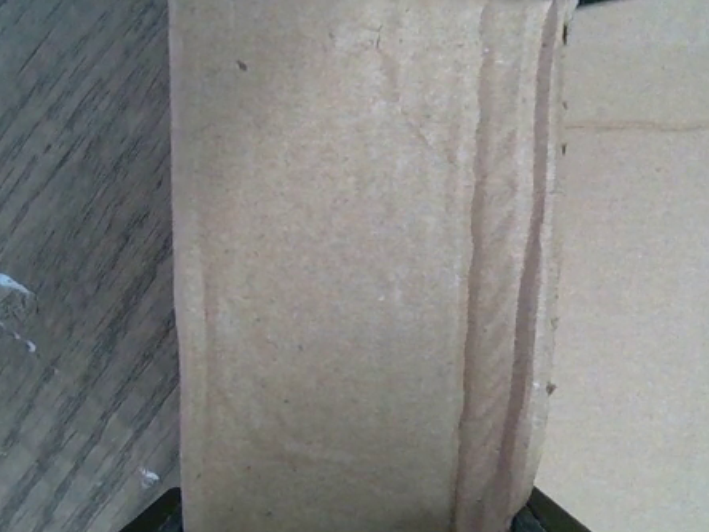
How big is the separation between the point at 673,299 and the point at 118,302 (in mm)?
149

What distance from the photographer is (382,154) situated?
7.5cm

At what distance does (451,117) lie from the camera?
7.5 centimetres

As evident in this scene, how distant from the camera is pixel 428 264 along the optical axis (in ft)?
0.25

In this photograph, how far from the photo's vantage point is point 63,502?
6.57 inches

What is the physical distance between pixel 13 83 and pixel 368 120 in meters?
0.13

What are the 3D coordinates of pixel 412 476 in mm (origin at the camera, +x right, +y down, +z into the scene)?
(7, 27, 79)

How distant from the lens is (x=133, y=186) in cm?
16.2

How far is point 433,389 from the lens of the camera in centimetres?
7.8

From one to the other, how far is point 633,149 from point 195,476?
0.14 metres

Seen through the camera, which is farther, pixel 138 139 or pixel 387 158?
pixel 138 139

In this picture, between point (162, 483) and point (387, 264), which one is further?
point (162, 483)

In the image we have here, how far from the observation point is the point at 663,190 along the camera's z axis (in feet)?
0.55

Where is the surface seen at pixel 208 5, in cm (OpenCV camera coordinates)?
(-1.7, -3.0, 7.2)

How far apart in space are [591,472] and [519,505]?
0.356ft

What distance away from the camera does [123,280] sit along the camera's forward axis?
16.4 centimetres

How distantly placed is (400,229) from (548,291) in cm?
2.0

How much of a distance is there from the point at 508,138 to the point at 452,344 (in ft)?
0.09

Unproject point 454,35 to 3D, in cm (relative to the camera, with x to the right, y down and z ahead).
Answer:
(1.2, -2.7, 7.4)

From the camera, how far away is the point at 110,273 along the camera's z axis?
0.16 meters

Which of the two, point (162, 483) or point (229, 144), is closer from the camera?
point (229, 144)
